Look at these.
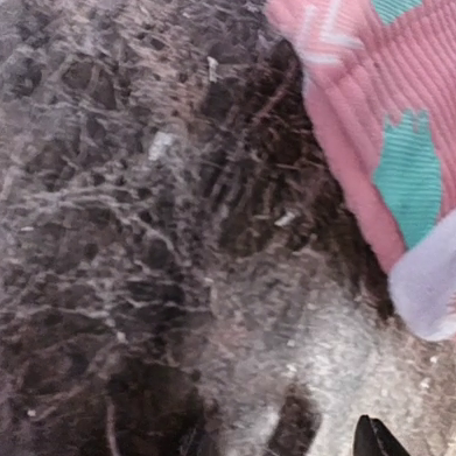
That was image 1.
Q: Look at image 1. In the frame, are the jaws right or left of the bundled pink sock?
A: Left.
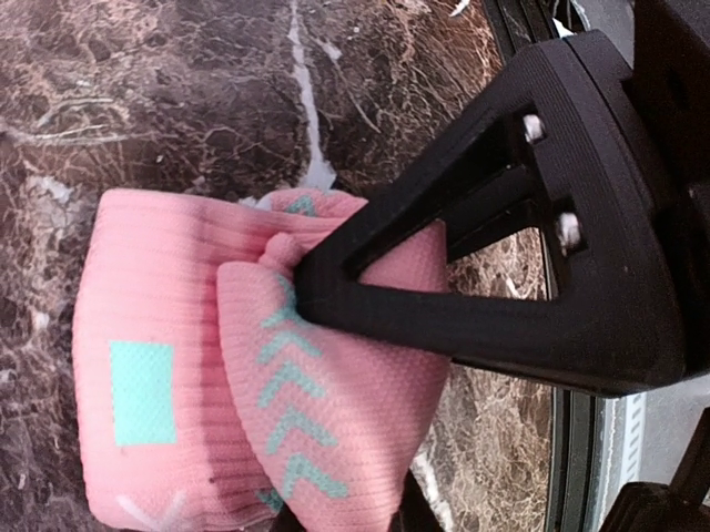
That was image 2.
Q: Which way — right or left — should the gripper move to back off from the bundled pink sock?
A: Right.
